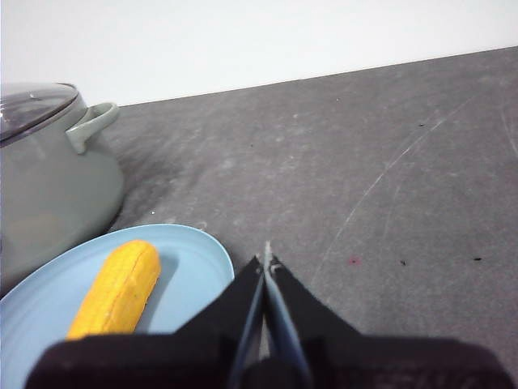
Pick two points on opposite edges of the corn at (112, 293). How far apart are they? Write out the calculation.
Actual size: about 4.1 cm
Edge pixels: (93, 284), (143, 309)
Apparent size = sqrt((143 - 93)^2 + (309 - 284)^2) = 56 px
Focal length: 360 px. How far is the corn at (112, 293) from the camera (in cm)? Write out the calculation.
Distance from the camera = focal length * actual size / apparent size = 360 * 4.1 / 56 = 26.4 cm
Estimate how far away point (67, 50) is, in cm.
77.9
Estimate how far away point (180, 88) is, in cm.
79.1
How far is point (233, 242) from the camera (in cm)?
34.4
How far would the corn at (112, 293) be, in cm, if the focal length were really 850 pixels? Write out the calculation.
Distance from the camera = focal length * actual size / apparent size = 850 * 4.1 / 56 = 62.2 cm
